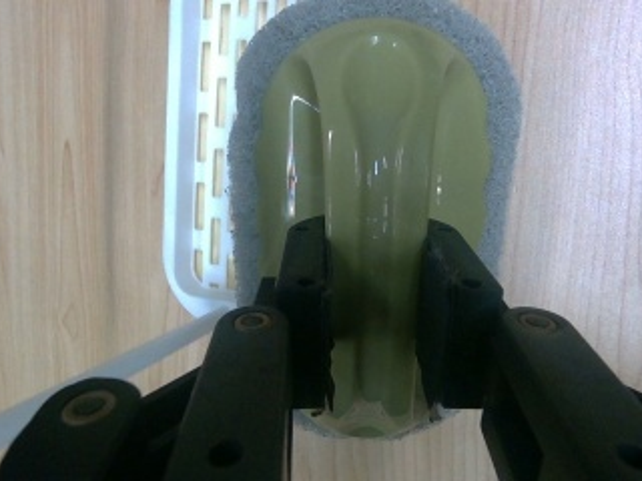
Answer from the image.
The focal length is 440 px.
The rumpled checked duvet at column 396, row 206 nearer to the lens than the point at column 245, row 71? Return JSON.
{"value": null}
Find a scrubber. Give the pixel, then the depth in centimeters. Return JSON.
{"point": [376, 129], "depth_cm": 9.1}
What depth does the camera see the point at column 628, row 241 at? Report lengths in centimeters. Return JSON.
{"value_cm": 16.9}
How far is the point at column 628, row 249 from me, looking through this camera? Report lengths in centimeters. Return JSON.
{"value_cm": 16.9}
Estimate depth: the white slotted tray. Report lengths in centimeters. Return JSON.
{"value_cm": 20.4}
